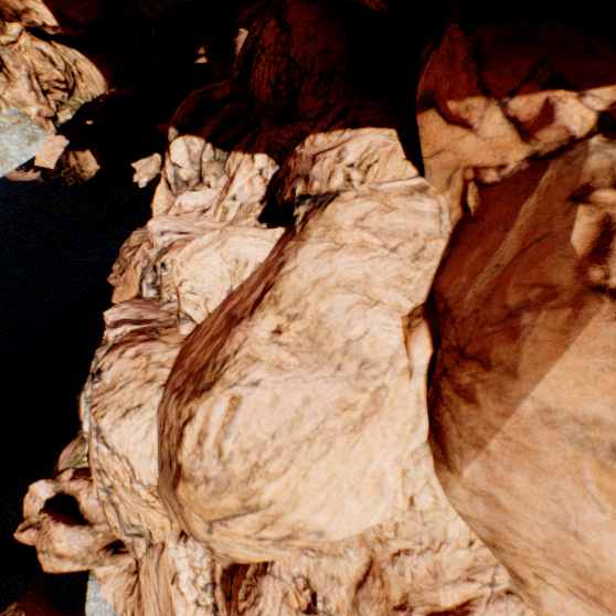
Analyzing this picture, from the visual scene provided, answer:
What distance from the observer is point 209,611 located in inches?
251

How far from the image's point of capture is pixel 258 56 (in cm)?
1406

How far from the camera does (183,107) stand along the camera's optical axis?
1427cm

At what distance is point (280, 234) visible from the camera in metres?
8.19

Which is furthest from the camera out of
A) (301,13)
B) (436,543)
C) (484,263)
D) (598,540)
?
(301,13)

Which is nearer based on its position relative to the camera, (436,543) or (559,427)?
(559,427)

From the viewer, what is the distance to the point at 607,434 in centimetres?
363

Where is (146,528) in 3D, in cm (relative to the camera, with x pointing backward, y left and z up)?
(-735, 337, -456)

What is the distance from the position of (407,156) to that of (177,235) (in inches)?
323

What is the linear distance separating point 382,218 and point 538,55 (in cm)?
375

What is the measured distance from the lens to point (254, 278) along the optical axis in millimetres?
7246

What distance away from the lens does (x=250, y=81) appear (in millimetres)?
14856

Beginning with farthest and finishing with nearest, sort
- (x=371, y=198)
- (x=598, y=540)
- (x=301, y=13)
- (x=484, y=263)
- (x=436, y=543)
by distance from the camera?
(x=301, y=13), (x=371, y=198), (x=484, y=263), (x=436, y=543), (x=598, y=540)

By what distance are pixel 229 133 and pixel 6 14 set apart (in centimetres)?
2395

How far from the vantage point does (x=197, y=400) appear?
5273mm

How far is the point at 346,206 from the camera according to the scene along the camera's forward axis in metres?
6.92

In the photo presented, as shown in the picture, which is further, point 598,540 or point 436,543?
point 436,543

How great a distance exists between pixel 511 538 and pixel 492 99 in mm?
6820

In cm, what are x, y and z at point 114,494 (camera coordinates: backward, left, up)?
(-782, 431, -411)

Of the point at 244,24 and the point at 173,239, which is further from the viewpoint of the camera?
the point at 244,24

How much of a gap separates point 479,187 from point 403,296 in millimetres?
2383

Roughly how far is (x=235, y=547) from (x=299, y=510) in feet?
3.61

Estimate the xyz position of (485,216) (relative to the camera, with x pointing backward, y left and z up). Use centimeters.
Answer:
(-589, -292, 152)
